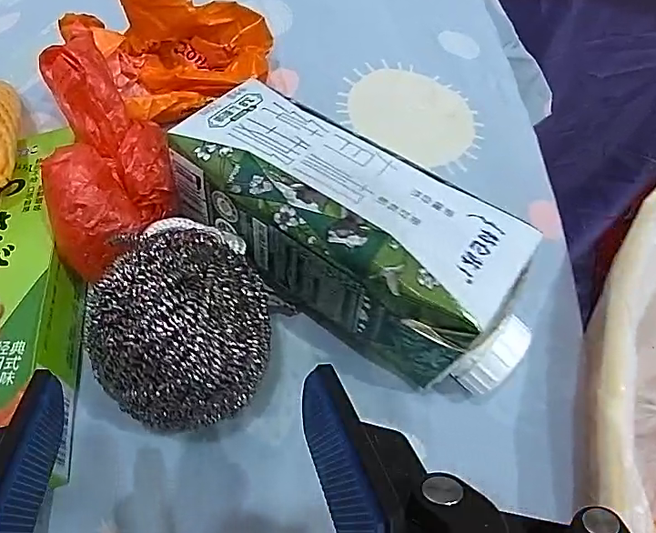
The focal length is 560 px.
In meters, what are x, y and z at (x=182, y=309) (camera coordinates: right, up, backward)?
(-0.038, -0.012, -0.144)

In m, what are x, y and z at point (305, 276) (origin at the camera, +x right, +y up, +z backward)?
(-0.007, -0.003, -0.178)

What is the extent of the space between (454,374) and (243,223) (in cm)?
8.5

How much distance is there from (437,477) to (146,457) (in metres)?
0.117

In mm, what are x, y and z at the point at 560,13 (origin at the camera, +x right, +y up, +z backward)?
(250, 244, -497)

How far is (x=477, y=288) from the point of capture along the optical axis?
0.150 m

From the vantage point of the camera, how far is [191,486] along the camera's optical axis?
0.166m

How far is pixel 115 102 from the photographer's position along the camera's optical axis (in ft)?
0.606

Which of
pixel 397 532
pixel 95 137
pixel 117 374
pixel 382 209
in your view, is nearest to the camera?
pixel 397 532

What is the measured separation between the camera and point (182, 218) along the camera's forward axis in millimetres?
190

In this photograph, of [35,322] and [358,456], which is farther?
[35,322]

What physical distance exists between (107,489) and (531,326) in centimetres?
15.8

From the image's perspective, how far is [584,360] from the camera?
0.190 metres

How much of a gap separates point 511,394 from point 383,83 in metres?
0.156

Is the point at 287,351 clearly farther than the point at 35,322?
Yes

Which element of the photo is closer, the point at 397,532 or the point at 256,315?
the point at 397,532

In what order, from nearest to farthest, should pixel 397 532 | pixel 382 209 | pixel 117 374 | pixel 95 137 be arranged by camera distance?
pixel 397 532 < pixel 117 374 < pixel 382 209 < pixel 95 137

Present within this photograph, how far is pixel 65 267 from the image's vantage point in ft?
0.616

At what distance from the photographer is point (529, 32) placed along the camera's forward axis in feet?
1.705

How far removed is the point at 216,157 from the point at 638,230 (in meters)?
0.151

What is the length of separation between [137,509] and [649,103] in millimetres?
660

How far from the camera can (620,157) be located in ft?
2.107

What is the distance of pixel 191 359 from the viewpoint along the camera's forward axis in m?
0.144
